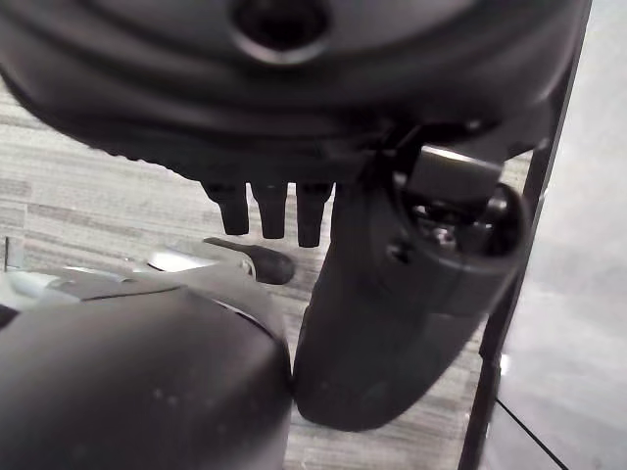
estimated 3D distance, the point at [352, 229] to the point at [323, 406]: 57 mm
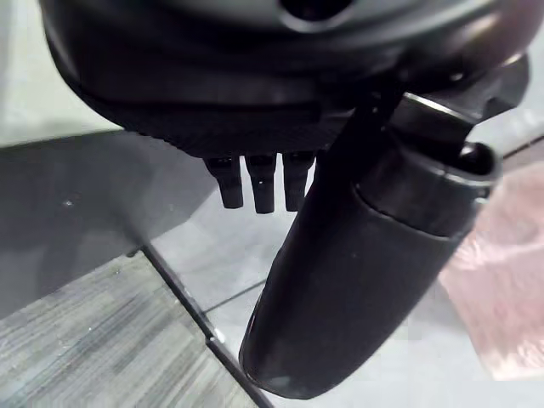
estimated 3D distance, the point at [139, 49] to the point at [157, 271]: 932 mm
